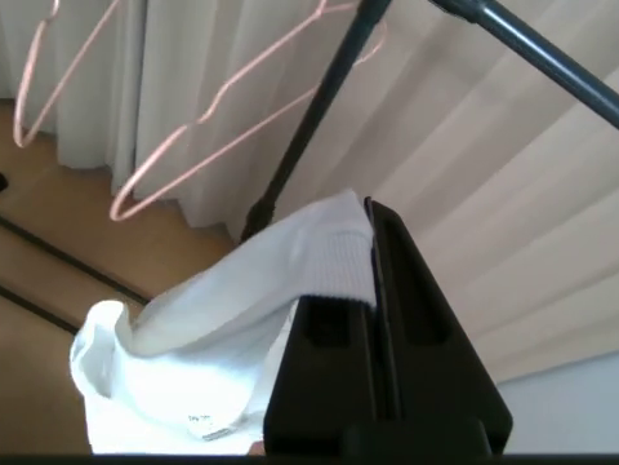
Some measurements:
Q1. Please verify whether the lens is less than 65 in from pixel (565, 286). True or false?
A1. True

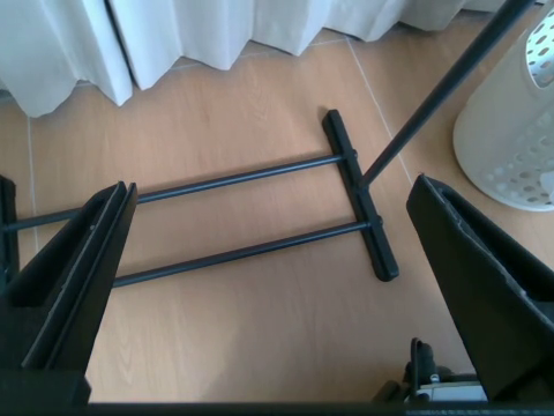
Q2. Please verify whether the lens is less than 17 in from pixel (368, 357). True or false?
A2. False

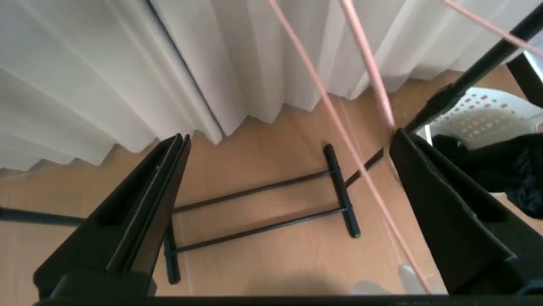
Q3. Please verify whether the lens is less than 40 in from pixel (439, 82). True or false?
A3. False

